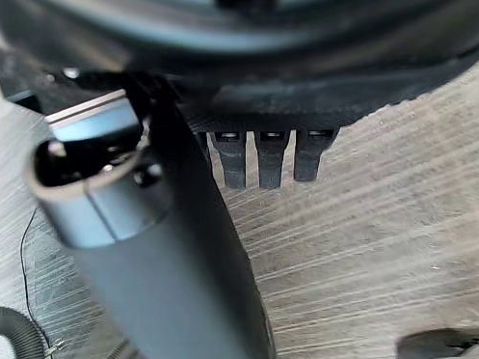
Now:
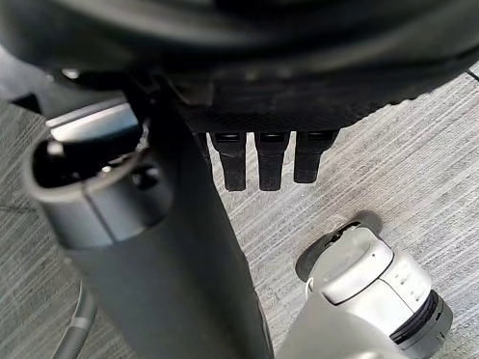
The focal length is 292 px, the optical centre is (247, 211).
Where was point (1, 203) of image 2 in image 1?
hidden
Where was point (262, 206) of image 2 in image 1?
[379, 260]
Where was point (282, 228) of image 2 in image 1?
[396, 294]
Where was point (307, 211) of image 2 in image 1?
[435, 289]
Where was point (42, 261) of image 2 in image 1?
hidden
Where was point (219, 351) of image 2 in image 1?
on the gripper
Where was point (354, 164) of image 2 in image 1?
out of view
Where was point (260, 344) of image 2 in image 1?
on the gripper
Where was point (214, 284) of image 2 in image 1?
on the gripper
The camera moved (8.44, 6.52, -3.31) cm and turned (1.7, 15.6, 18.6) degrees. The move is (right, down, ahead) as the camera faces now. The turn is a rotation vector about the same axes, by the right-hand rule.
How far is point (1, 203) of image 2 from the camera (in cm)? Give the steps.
In image 1: hidden, so can't triangulate
Depth: about 90.8 cm
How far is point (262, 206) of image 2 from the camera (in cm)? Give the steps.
In image 1: (379, 260)
Lens distortion: small
Without the rotation = (379, 260) rotated by (-1.7, -15.6, -18.6) degrees = (302, 235)
Parallax in x = 302 - 262 = 40 px
Pixels from centre = 302 - 247 = 55 px
Depth = (focal length * move right - pixels from centre * move ahead) / parallax = (292 * 8.44 - 55 * (-3.31)) / 40 = (2464.48 - (-182.05)) / 40 = 2646.53 / 40 = 66.2 cm
